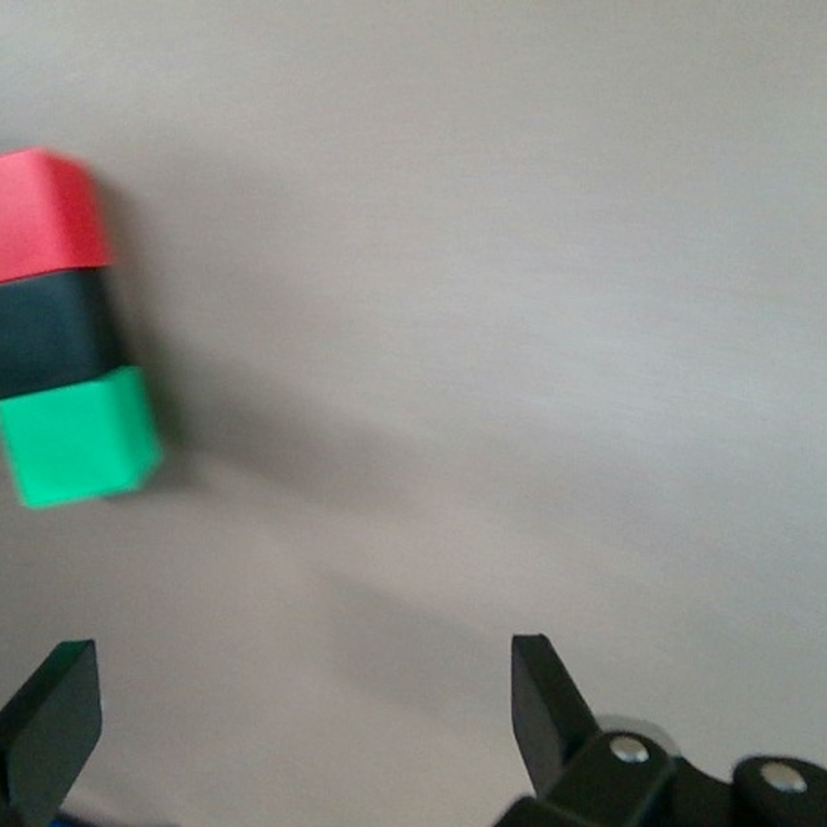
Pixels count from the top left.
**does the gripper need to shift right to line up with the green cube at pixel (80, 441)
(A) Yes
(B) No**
B

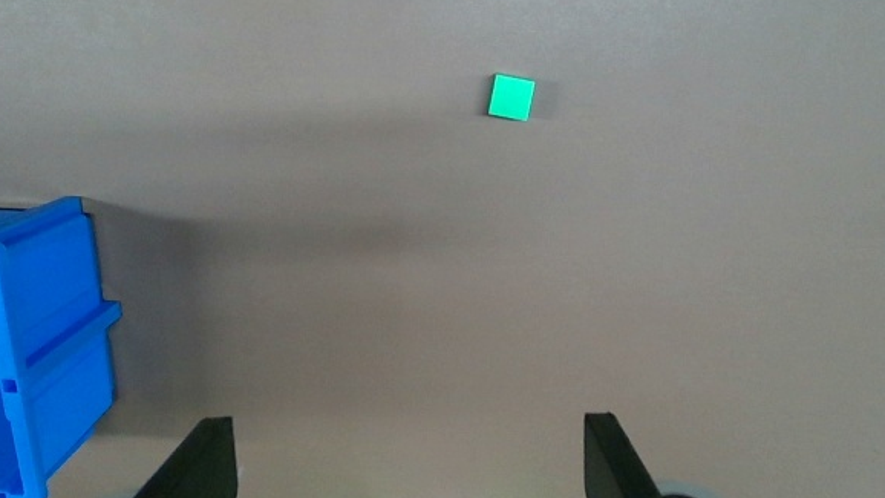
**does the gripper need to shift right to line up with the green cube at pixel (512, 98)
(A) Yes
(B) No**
A

